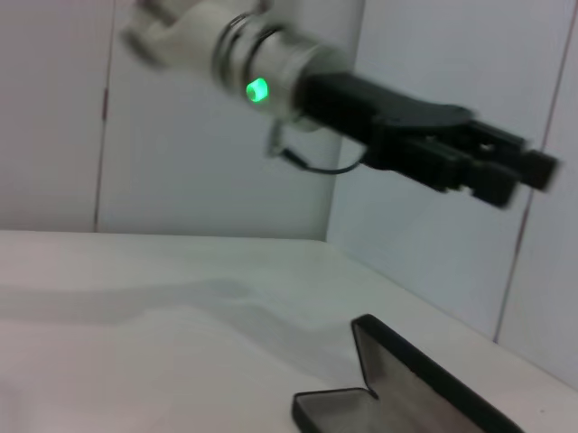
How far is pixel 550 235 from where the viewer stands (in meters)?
0.538

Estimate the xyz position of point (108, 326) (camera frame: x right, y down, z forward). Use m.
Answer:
(-0.170, 0.099, 0.502)

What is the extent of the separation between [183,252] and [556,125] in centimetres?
47.6

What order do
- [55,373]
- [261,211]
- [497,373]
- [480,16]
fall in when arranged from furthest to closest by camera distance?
1. [261,211]
2. [480,16]
3. [497,373]
4. [55,373]

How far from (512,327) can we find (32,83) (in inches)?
24.91

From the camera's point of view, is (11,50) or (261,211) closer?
(11,50)

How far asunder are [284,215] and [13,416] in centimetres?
58.6

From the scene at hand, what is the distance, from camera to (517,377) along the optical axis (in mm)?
507

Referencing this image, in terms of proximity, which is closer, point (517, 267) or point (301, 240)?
point (517, 267)

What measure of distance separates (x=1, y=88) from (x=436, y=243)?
569 mm

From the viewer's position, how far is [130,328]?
50.4 centimetres

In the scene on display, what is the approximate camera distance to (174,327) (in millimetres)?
517

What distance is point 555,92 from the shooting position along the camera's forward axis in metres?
0.537

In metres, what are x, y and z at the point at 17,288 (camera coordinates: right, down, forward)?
(-0.277, 0.070, 0.551)

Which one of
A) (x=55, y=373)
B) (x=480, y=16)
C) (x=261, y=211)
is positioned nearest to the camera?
(x=55, y=373)

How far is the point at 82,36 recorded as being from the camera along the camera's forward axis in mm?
701

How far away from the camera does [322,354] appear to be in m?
0.503

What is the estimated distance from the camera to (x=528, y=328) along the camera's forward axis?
557 millimetres

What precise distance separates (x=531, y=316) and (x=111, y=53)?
595 millimetres

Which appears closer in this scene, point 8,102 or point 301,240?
point 8,102

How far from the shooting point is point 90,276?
611 mm

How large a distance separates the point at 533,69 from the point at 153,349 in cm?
45.9

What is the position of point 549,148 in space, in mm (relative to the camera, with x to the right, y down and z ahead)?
(249, -69, 541)
